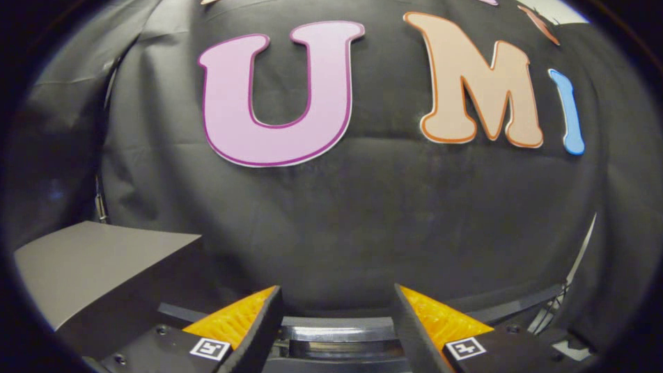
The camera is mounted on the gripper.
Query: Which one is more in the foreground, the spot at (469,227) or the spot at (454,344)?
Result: The spot at (454,344).
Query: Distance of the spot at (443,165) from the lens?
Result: 35.0 cm.
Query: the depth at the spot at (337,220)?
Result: 37.6 cm.
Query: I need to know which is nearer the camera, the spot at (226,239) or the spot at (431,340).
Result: The spot at (431,340).
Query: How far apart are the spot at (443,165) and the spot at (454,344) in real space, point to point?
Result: 34.2 cm.
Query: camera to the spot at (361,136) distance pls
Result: 34.5 cm.
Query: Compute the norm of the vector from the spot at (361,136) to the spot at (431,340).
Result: 32.2 cm.
